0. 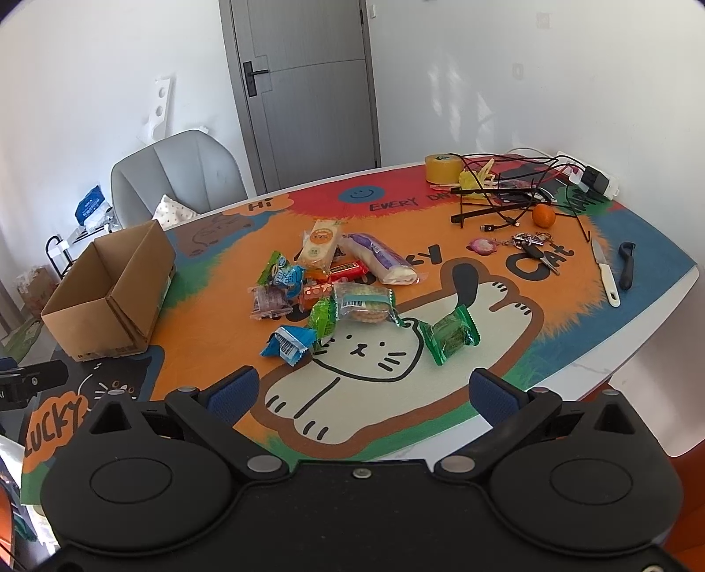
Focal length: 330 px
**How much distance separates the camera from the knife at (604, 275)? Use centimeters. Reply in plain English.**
The camera is separated from the knife at (604, 275) by 38.7cm.

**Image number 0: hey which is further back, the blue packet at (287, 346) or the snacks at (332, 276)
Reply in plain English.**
Of the blue packet at (287, 346) and the snacks at (332, 276), the more remote from the camera is the snacks.

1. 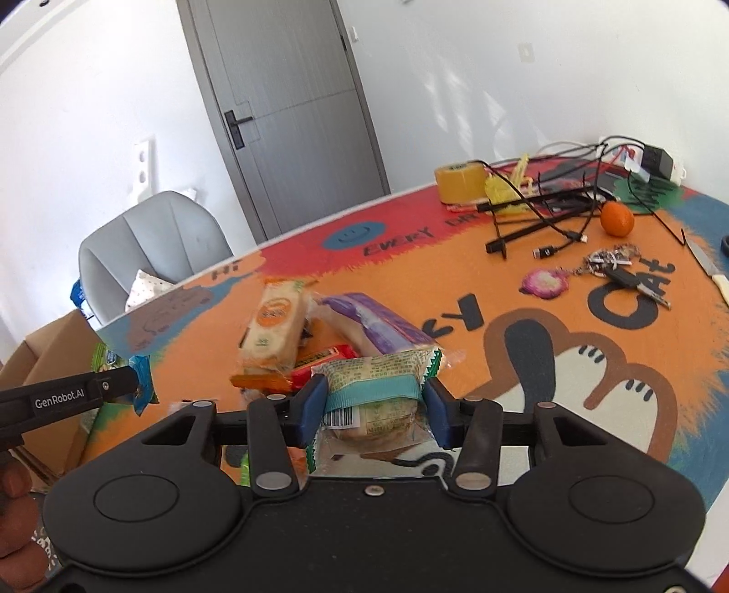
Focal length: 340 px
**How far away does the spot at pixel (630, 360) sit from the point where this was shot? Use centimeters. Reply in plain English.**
Judging by eye, the spot at pixel (630, 360) is 18.5cm from the camera.

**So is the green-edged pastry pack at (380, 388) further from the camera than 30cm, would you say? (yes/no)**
no

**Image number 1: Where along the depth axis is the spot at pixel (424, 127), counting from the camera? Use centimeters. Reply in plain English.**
The picture puts the spot at pixel (424, 127) at a depth of 127.3cm.

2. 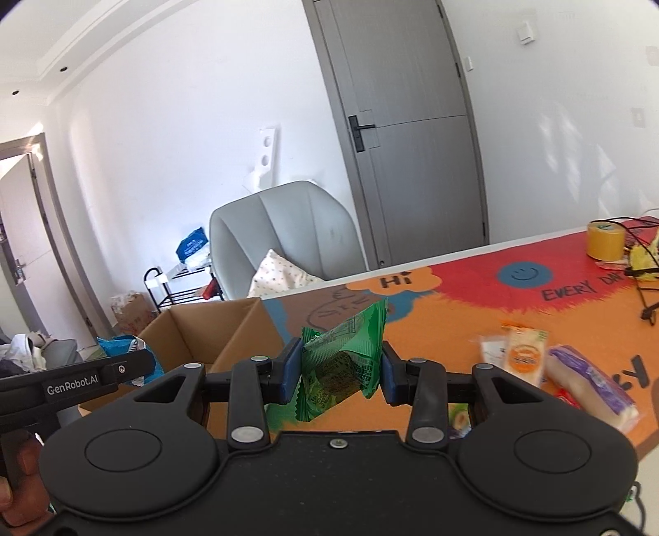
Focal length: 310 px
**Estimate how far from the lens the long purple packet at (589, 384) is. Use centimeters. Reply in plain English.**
The camera is separated from the long purple packet at (589, 384) by 18.6cm.

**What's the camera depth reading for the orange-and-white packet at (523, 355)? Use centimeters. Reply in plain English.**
In camera coordinates, the orange-and-white packet at (523, 355) has a depth of 22.2cm.

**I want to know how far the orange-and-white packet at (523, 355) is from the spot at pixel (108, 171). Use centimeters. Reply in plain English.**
The straight-line distance between the orange-and-white packet at (523, 355) and the spot at pixel (108, 171) is 271.4cm.

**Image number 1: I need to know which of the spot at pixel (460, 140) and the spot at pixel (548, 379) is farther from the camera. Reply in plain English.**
For the spot at pixel (460, 140) versus the spot at pixel (548, 379), the deeper object is the spot at pixel (460, 140).

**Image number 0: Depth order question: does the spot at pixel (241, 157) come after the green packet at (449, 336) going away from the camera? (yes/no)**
yes

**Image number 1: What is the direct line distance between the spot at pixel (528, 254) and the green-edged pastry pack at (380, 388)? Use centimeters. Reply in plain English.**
As the crow flies, the spot at pixel (528, 254) to the green-edged pastry pack at (380, 388) is 27.1cm.

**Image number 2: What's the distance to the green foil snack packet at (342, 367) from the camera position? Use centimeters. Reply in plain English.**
Seen from the camera, the green foil snack packet at (342, 367) lies at a depth of 12.1cm.

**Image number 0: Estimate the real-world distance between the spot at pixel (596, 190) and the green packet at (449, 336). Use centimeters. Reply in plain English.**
The distance from the spot at pixel (596, 190) to the green packet at (449, 336) is 55.7cm.

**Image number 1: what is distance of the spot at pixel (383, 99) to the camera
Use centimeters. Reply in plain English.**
The spot at pixel (383, 99) has a depth from the camera of 152.2cm.

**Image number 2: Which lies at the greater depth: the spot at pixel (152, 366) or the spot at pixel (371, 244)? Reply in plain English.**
Between the spot at pixel (152, 366) and the spot at pixel (371, 244), the greater distance from the camera belongs to the spot at pixel (371, 244).

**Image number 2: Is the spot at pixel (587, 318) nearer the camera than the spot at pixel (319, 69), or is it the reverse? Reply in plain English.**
Between the spot at pixel (587, 318) and the spot at pixel (319, 69), the one that comes first in depth is the spot at pixel (587, 318).

